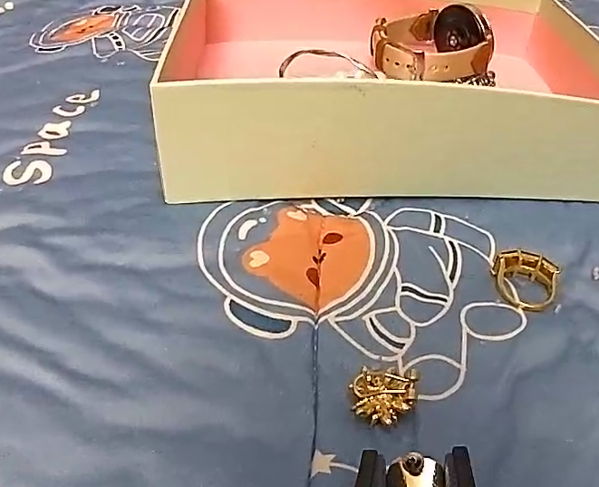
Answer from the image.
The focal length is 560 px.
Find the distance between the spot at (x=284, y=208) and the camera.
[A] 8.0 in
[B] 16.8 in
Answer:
A
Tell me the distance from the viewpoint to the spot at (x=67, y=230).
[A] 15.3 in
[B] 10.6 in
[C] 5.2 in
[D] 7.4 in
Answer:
D
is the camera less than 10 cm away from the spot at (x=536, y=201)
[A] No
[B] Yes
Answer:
A
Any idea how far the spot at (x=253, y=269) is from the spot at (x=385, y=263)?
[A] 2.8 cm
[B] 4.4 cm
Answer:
B
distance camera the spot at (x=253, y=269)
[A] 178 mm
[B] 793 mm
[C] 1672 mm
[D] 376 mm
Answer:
A
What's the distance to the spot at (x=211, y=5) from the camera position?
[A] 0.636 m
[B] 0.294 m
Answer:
B
